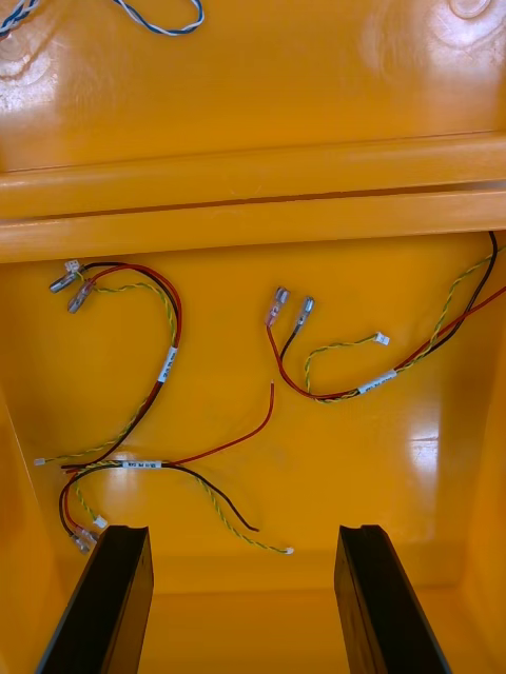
- pixel (416, 317) depth (from camera): 23.4 centimeters
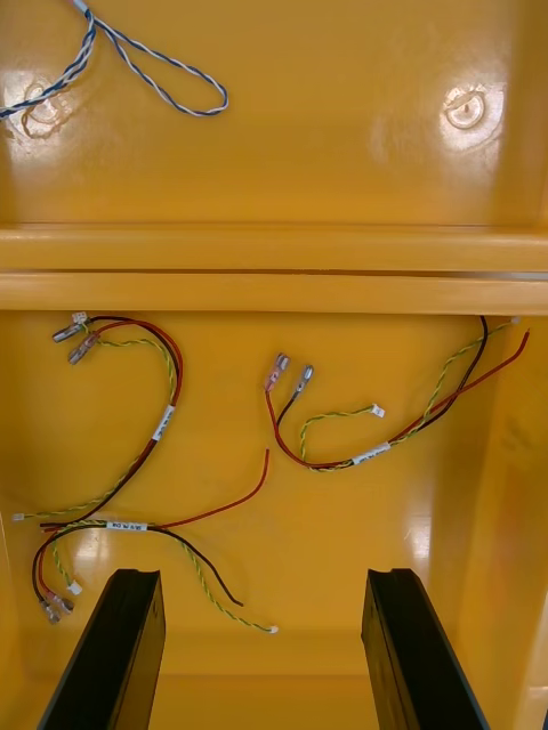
- pixel (409, 332) depth (from camera): 25.2 centimeters
